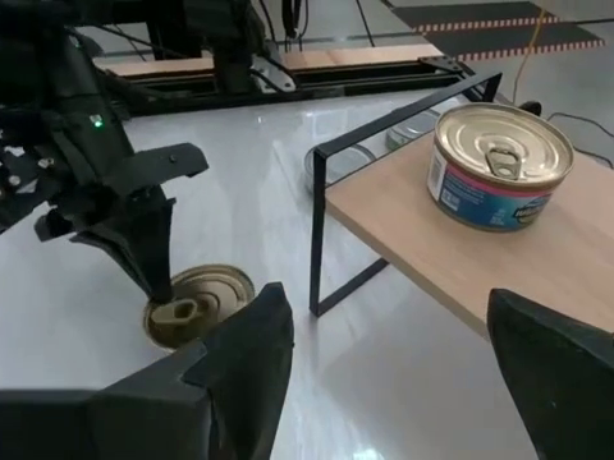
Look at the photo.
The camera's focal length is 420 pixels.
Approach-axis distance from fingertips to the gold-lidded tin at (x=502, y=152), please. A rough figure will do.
Roughly 16 centimeters.
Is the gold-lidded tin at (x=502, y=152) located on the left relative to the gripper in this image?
No.
